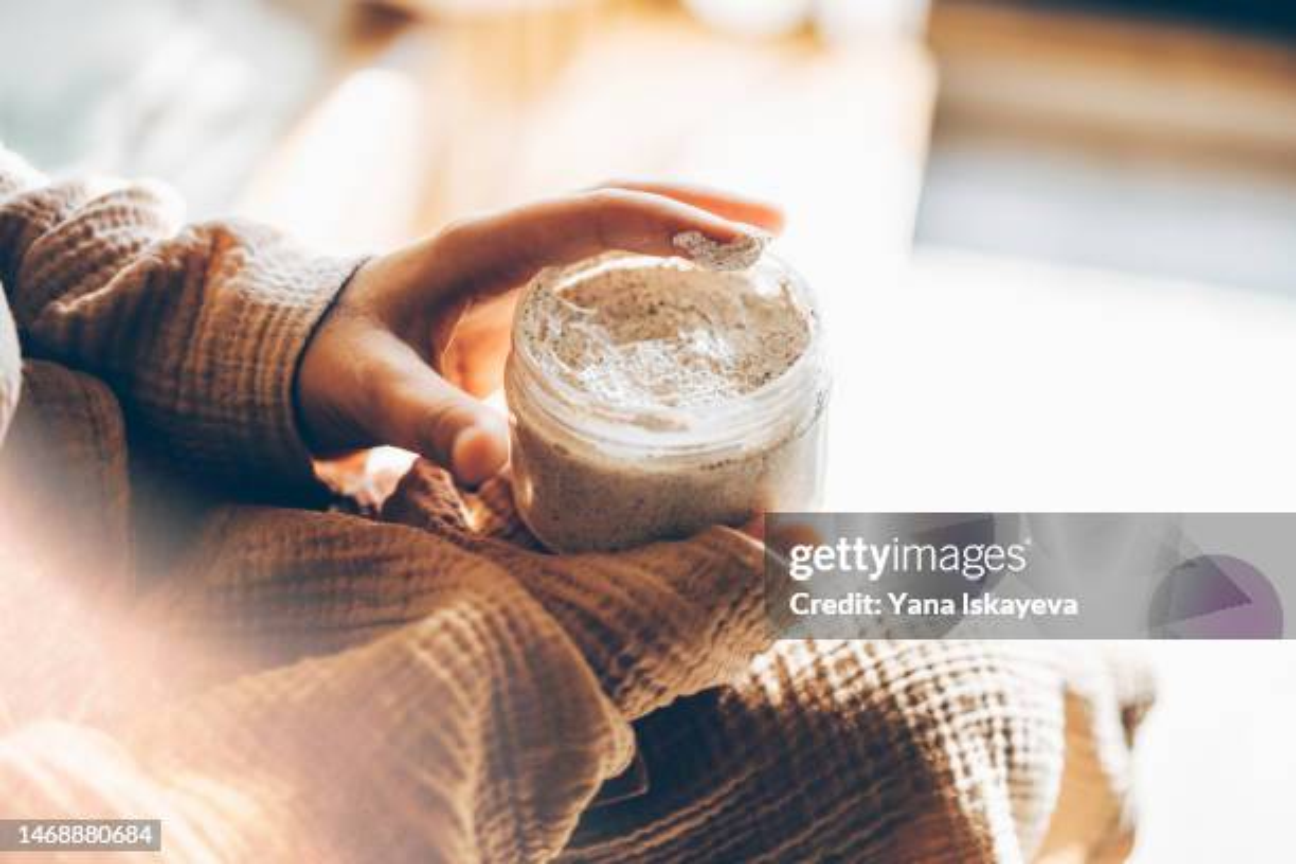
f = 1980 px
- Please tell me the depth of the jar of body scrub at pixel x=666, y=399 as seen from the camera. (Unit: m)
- 0.495 meters.
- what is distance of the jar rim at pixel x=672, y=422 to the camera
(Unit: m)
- 0.485 meters.
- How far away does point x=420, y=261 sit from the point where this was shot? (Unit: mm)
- 533 millimeters.
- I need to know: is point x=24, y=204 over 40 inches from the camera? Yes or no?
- No.
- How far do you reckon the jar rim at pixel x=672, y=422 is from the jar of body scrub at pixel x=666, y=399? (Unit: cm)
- 1.2 centimeters.
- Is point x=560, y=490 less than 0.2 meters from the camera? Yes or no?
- No.
